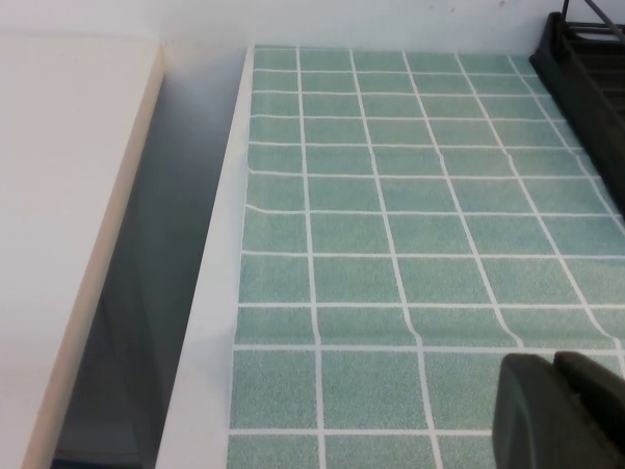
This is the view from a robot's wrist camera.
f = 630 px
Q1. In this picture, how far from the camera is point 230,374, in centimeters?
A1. 30.6

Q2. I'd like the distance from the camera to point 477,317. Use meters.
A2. 0.344

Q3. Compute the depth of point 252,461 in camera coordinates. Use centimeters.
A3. 26.9

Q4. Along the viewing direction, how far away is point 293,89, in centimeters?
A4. 54.6

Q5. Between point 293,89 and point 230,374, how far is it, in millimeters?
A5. 309

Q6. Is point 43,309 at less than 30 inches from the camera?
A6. yes

